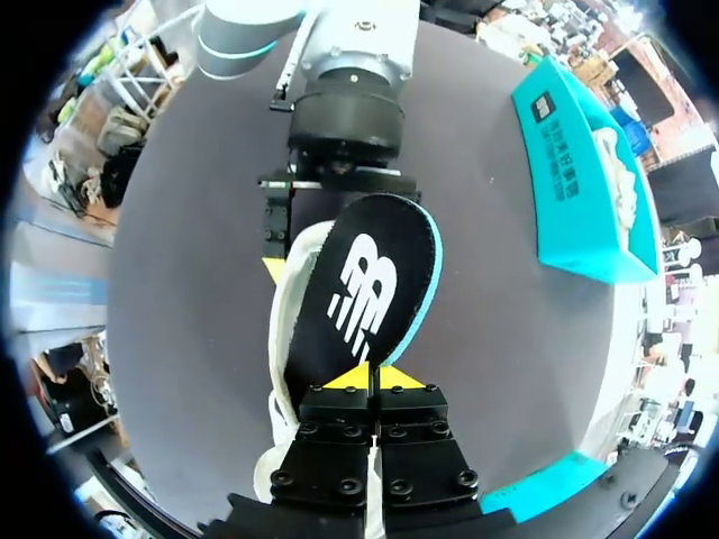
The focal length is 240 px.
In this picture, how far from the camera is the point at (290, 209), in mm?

Somewhere near 184 millimeters.

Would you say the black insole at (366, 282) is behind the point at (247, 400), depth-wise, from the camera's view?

Nope

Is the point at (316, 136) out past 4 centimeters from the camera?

Yep

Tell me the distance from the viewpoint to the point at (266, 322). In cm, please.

I'd say 22.4 centimeters.

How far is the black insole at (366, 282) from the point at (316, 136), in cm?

Close to 7.9 centimeters.

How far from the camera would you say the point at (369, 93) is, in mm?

I'd estimate 97 millimeters.

